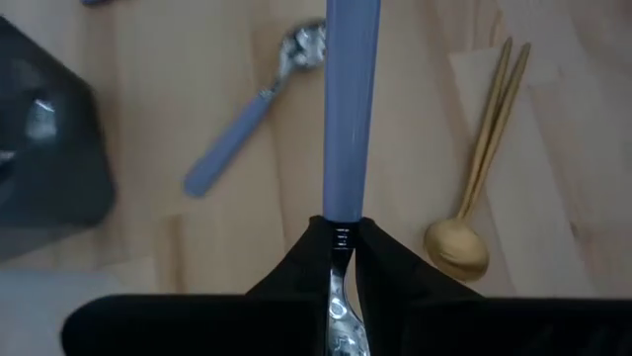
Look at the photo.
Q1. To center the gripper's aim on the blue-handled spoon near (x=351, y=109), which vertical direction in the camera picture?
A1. up

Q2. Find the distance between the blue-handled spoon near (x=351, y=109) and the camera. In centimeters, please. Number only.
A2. 8.8

